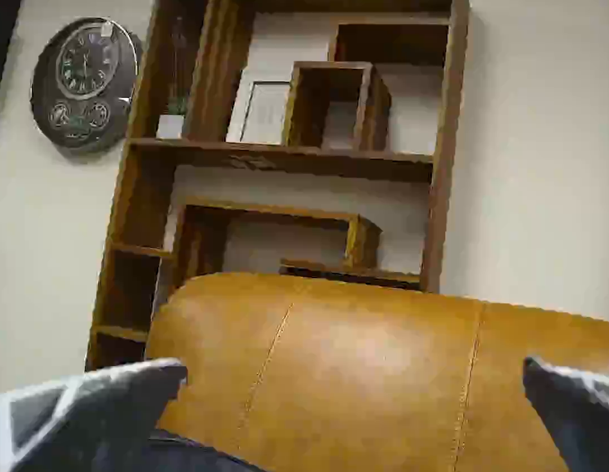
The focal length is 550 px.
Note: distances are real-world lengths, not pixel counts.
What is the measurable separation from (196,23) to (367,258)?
3.775ft

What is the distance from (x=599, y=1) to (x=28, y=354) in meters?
2.62

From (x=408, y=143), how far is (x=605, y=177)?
0.66 m

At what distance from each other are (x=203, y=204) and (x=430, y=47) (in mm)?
924

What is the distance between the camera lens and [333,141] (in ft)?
6.45

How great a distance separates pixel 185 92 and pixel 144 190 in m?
0.40

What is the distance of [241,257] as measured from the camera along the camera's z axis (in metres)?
2.03

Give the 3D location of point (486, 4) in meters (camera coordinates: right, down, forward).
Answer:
(0.636, -0.822, 1.829)

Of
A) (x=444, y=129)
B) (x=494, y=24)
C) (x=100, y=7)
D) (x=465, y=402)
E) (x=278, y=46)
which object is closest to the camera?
(x=465, y=402)

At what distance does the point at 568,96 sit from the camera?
5.551 ft

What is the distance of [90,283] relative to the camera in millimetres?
2256

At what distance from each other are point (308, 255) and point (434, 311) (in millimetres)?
1162

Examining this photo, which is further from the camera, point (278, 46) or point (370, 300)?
point (278, 46)

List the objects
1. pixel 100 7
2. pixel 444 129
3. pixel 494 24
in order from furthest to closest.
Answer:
pixel 100 7 > pixel 494 24 > pixel 444 129

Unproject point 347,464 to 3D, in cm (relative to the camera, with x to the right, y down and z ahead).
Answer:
(5.1, 28.6, 67.1)

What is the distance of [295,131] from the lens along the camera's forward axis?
5.880 ft

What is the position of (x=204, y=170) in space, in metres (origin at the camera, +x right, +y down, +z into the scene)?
(-0.396, -0.256, 2.145)

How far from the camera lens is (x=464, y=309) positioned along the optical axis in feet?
2.61

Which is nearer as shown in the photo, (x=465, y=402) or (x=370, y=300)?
(x=465, y=402)

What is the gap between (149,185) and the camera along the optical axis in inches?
80.26

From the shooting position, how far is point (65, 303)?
7.509ft

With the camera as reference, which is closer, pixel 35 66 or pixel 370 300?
pixel 370 300

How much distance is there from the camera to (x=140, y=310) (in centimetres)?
204.0
